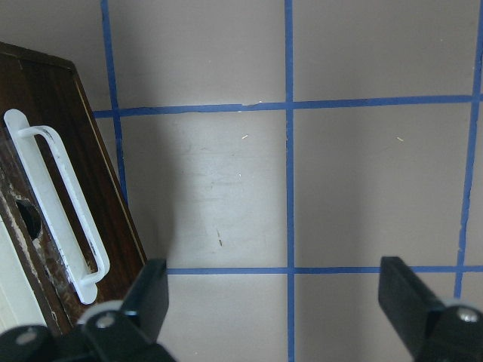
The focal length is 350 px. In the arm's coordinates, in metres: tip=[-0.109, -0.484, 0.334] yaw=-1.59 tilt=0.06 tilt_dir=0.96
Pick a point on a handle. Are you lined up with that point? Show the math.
Handle: pixel (23, 133)
Going straight down, the gripper lands at: (272, 166)
Error right in the image ≈ -0.227 m
Error up in the image ≈ 0.055 m
Image right, in the arm's axes = (cos(yaw), sin(yaw)) = (cos(-1.59), sin(-1.59)) = (-0.019, -1.000)
Image up, in the arm's axes = (-sin(yaw), cos(yaw)) = (1.000, -0.019)
Move = error right × image right + error up × image up = -0.227 × (-0.019, -1.000) + 0.055 × (1.000, -0.019) = (0.059, 0.226) m
Target = tip + move = (-0.109, -0.484) + (0.059, 0.226) = (-0.050, -0.258) m
Length of the move = √(0.059² + 0.226²) = 0.234 m
Lined up (within 0.02 m)? 0.234 ≥ 0.02, so no
